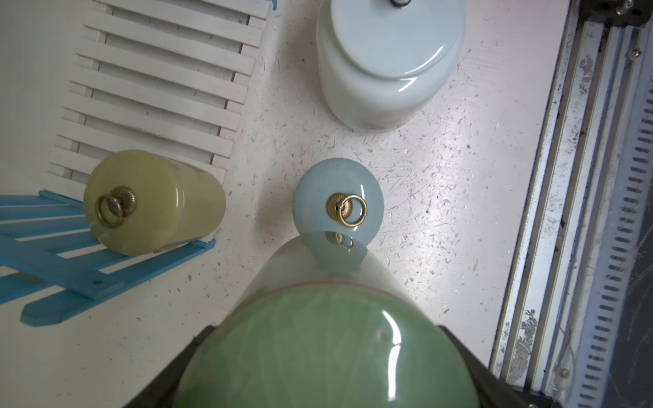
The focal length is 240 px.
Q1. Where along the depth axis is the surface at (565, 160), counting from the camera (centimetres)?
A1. 27.7

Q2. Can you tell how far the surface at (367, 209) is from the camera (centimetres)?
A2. 19.2

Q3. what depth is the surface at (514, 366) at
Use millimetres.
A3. 279

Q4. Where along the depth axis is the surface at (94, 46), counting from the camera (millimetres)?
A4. 288

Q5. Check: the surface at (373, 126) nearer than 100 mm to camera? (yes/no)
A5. No.

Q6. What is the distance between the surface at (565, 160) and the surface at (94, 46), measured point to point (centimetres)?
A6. 57.7

